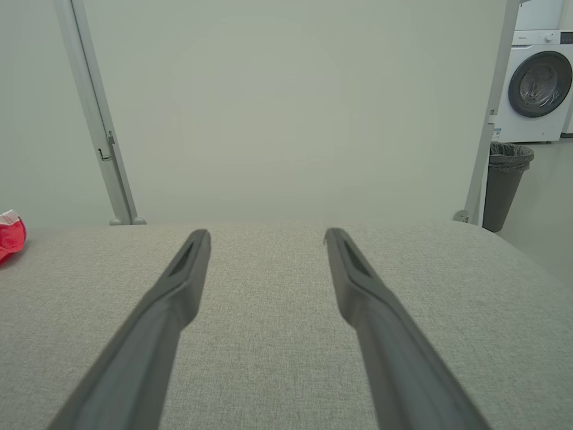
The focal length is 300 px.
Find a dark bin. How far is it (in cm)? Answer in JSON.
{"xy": [508, 179], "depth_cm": 96.3}
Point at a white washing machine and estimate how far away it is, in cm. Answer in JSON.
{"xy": [538, 87], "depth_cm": 190.6}
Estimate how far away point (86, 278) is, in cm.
35.3
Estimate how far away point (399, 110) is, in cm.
66.0
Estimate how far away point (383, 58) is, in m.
0.621
